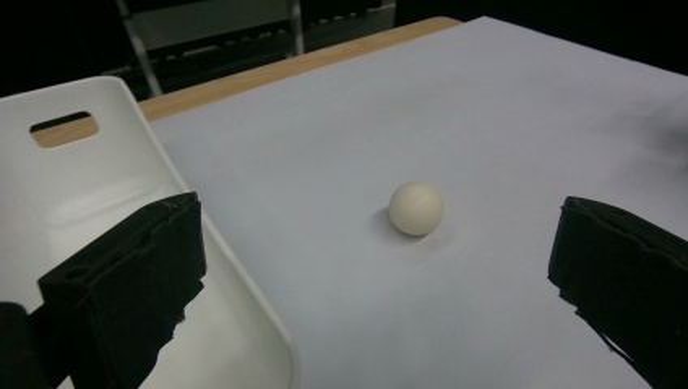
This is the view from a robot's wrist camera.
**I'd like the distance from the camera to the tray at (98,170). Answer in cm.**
28.4

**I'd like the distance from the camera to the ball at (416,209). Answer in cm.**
24.8

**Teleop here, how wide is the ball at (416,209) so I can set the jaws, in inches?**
1.6

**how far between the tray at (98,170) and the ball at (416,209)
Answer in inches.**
10.0

